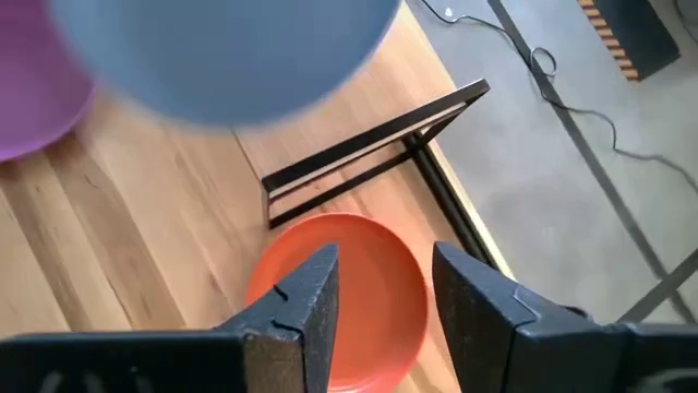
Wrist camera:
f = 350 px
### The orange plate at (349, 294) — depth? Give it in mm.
401

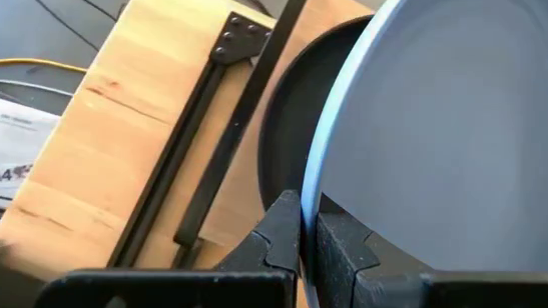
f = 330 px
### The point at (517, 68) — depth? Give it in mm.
145

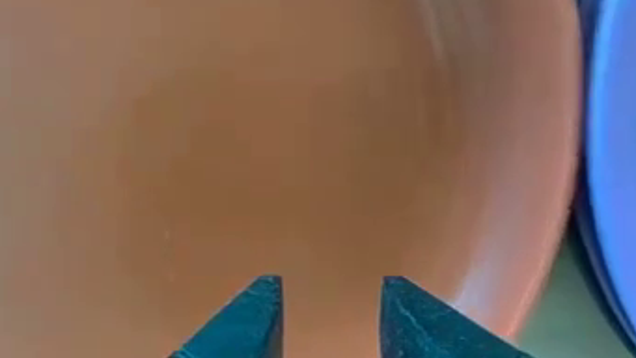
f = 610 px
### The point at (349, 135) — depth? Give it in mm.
143

